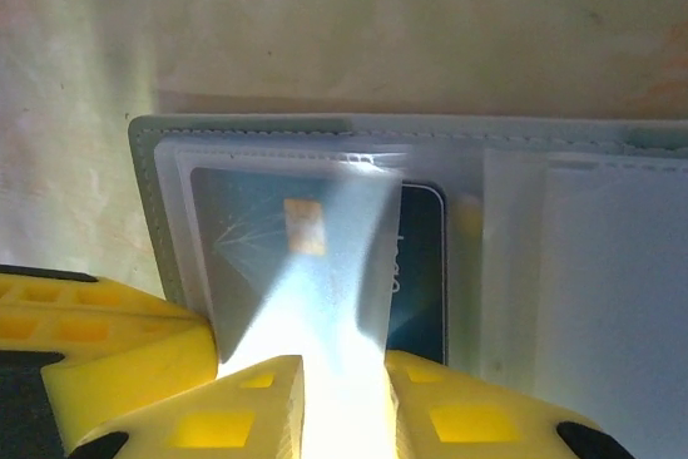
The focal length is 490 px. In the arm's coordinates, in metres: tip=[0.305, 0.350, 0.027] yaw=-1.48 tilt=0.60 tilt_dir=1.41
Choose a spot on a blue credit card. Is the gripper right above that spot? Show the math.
Blue credit card: at (417, 331)
Going straight down, the gripper lands at: (356, 361)
Offset right in the picture ≈ 0.012 m
Offset up in the picture ≈ 0.011 m
Picture right, in the arm's axes = (cos(yaw), sin(yaw)) = (cos(-1.48), sin(-1.48)) = (0.091, -0.996)
Picture up, in the arm's axes = (-sin(yaw), cos(yaw)) = (0.996, 0.091)
Move = offset right × picture right + offset up × picture up = 0.012 × (0.091, -0.996) + 0.011 × (0.996, 0.091) = (0.012, -0.011) m
Target = tip + move = (0.305, 0.350) + (0.012, -0.011) = (0.317, 0.339) m
Length of the move = √(0.012² + (-0.011)²) = 0.016 m
Lined up (within 0.02 m)? 0.016 < 0.02, so yes
